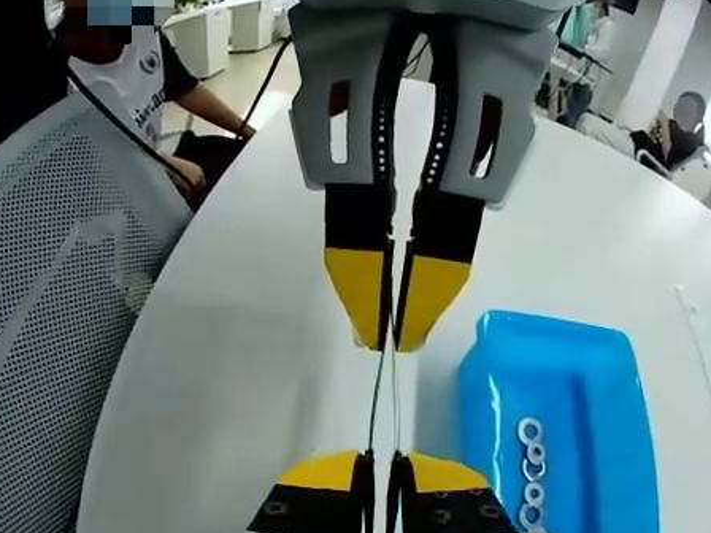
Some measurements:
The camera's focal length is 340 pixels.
distance from camera to pixel 546,449 (centimetres): 17
pixel 546,449 to pixel 641,107 dist (centimetres): 443
closer: pixel 610,483 or pixel 641,107: pixel 610,483
pixel 216,42 depth (centimetres): 250
camera depth of pixel 416,362 (centimetres): 21
